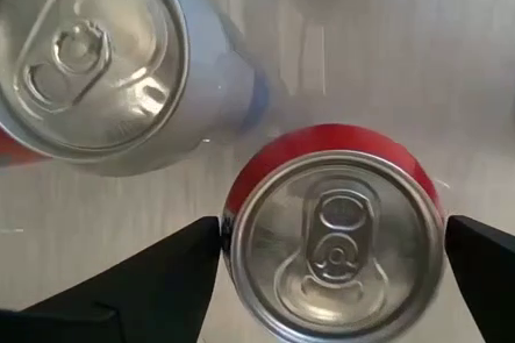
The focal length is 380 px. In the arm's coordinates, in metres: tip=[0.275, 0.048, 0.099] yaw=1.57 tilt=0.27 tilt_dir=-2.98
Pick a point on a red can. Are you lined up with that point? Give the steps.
Red can: pixel (333, 243)
Spot straight below the gripper: (337, 231)
Gap right in the image ~ -0.002 m
Gap up in the image ~ 0.001 m
Image right, in the arm's axes = (cos(yaw), sin(yaw)) = (cos(1.57), sin(1.57)) = (0.001, 1.000)
Image up, in the arm's axes = (-sin(yaw), cos(yaw)) = (-1.000, 0.001)
Move = gap right * image right + gap up * image up = -0.002 * (0.001, 1.000) + 0.001 * (-1.000, 0.001) = (-0.001, -0.002) m
Target = tip + move = (0.275, 0.048) + (-0.001, -0.002) = (0.274, 0.046) m
Distance to move = sqrt((-0.001)**2 + (-0.002)**2) = 0.002 m
Lined up (within 0.02 m)? 0.002 < 0.02, so yes
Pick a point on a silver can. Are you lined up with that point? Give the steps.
Silver can: pixel (86, 56)
Spot straight below the gripper: (337, 231)
Gap right in the image ~ -0.063 m
Gap up in the image ~ 0.048 m
Image right, in the arm's axes = (cos(yaw), sin(yaw)) = (cos(1.57), sin(1.57)) = (0.001, 1.000)
Image up, in the arm's axes = (-sin(yaw), cos(yaw)) = (-1.000, 0.001)
Move = gap right * image right + gap up * image up = -0.063 * (0.001, 1.000) + 0.048 * (-1.000, 0.001) = (-0.048, -0.063) m
Target = tip + move = (0.275, 0.048) + (-0.048, -0.063) = (0.227, -0.015) m
Distance to move = sqrt((-0.048)**2 + (-0.063)**2) = 0.079 m
Lined up (within 0.02 m)? 0.079 >= 0.02, so no
